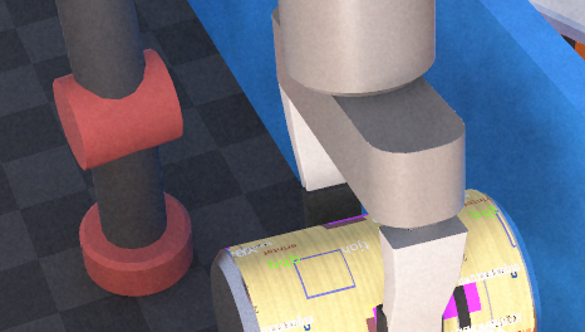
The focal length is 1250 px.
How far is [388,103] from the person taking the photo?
0.40 meters

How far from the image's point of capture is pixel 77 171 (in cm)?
96.4

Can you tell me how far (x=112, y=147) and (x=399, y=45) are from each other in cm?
40.6

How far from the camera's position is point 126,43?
29.73 inches

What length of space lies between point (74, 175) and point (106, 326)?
153 mm

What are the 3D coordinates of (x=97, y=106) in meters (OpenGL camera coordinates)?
(-0.120, 0.037, -0.765)

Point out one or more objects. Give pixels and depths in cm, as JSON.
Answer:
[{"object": "can", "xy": [328, 320], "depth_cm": 44.2}]

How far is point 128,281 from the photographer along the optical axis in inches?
33.79

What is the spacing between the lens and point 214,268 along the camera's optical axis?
47.7 centimetres

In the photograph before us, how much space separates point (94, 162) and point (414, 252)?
41.9cm

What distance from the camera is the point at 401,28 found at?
396 mm

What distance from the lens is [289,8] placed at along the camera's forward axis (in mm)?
401

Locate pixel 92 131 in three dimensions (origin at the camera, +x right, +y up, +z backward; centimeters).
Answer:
(-12.3, 2.1, -76.4)

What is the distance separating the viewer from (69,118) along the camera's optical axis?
0.78m
